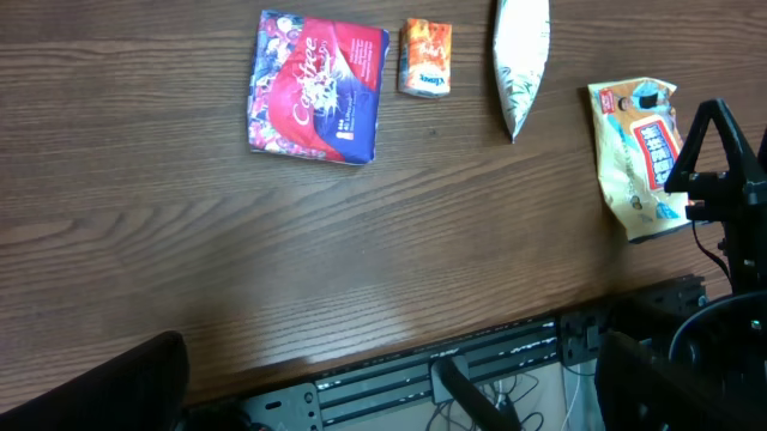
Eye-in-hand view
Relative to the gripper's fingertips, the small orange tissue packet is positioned 45 mm to the right, 63 mm up and 386 mm forward.
